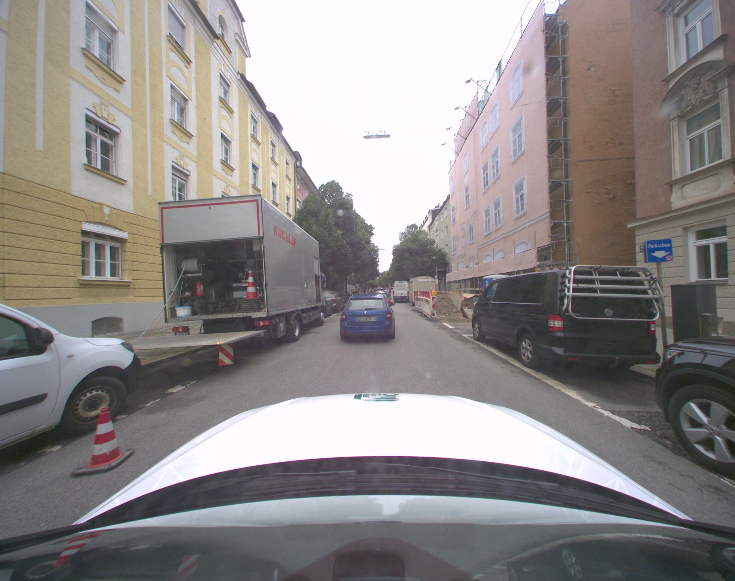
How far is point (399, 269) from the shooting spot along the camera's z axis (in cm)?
4021

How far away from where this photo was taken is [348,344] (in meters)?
7.89

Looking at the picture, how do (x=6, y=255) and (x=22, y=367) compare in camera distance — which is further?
(x=6, y=255)

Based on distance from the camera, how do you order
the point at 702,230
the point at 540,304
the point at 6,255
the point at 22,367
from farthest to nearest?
the point at 702,230
the point at 6,255
the point at 540,304
the point at 22,367

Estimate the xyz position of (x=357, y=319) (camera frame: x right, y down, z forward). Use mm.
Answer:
(-437, 878, 7915)

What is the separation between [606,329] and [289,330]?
7.54 metres

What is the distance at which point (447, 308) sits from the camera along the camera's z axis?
52.0ft

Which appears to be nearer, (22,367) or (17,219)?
(22,367)

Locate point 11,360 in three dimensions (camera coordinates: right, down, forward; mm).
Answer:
(-3349, 658, 2550)

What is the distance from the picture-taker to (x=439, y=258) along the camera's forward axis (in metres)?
39.5

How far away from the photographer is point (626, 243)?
13.4 metres

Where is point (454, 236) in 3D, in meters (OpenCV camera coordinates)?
(9.43, -6.00, 31.82)

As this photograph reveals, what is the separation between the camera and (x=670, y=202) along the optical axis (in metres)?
9.15

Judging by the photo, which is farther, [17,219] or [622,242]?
[622,242]

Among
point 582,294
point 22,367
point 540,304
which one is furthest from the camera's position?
point 540,304

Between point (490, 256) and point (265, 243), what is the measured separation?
61.0ft

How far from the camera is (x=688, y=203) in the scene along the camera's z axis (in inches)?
337

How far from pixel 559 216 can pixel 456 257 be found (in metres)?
16.1

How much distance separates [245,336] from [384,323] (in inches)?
150

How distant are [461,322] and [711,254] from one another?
8.83m

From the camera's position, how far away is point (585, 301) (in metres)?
4.72

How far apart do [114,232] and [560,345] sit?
46.1ft

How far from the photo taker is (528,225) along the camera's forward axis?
15.5m
